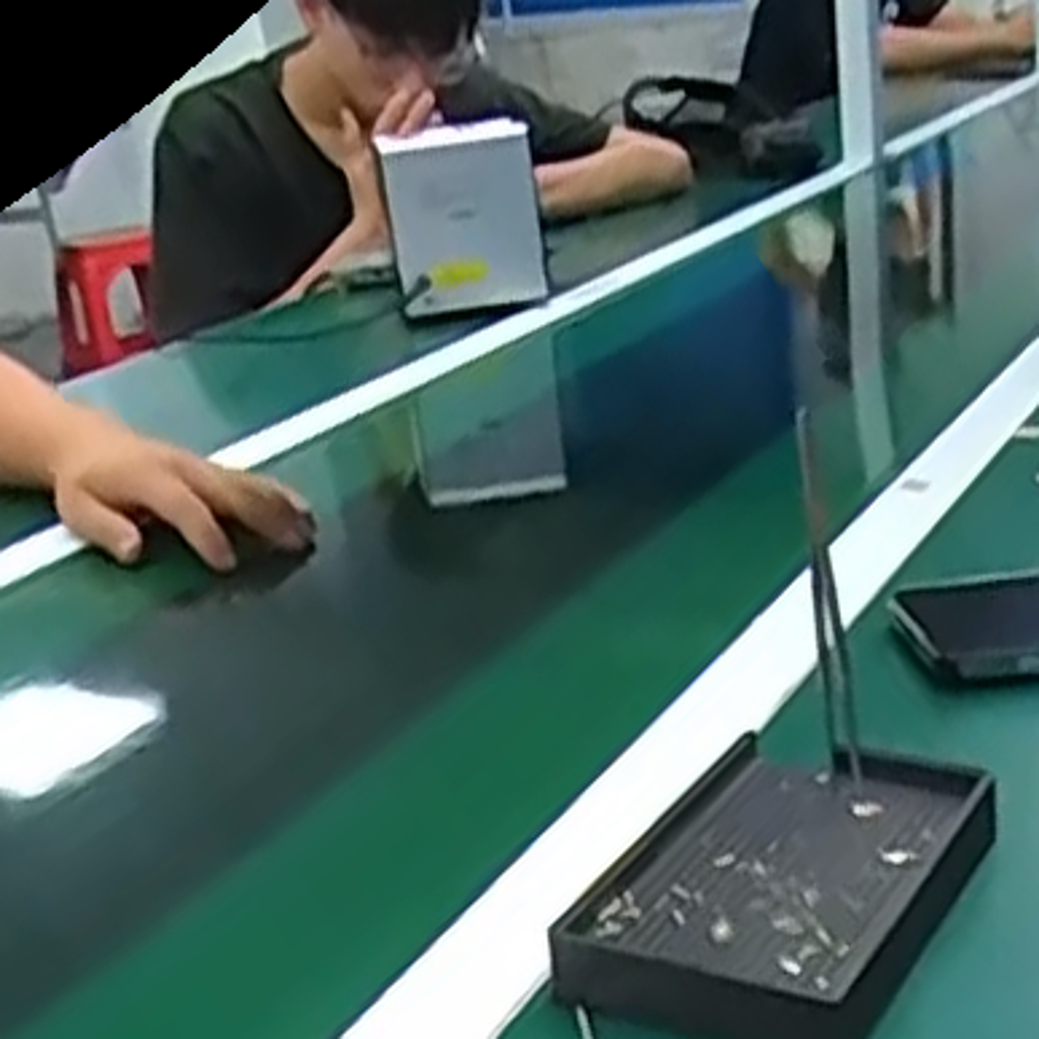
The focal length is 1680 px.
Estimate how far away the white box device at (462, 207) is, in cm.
137.7
